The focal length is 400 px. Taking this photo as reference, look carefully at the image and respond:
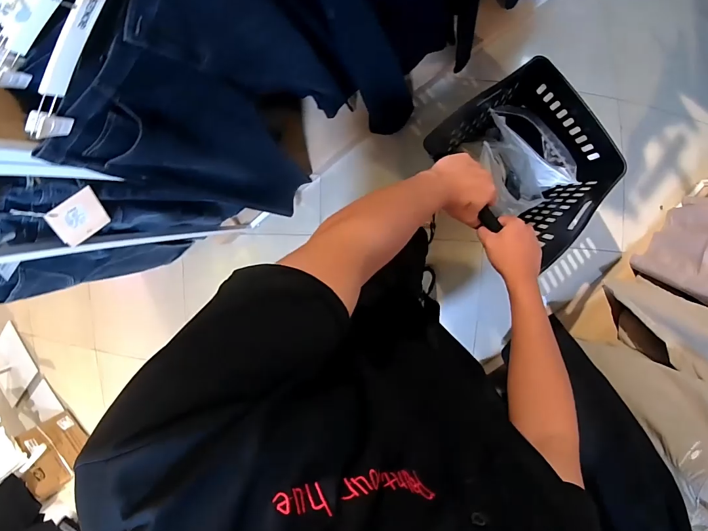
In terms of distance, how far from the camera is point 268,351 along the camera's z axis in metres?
0.234

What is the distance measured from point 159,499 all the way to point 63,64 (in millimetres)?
423

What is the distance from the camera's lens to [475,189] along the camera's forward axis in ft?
1.838

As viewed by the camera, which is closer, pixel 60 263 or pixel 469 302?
pixel 60 263

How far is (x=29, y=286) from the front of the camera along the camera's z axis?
60.2cm

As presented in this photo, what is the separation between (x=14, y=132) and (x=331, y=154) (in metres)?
1.126

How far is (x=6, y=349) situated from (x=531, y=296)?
8.821 feet

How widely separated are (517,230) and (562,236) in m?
0.412

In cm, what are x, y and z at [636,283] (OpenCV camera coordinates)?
(98.4, 4.6, 113.7)

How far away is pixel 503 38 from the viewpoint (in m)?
1.301

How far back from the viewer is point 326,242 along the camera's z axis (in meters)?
0.365

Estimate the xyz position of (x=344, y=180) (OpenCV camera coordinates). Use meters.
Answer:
(-0.031, -0.313, 1.465)

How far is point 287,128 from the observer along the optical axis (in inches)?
53.06

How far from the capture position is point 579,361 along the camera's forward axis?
2.892 ft

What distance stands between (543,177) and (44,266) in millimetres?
1198

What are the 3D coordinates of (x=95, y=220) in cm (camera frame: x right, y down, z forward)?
(-45.0, -8.7, 60.2)

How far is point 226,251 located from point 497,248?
1158 millimetres

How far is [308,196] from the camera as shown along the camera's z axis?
1.459 metres

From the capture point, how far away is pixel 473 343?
1.414 meters
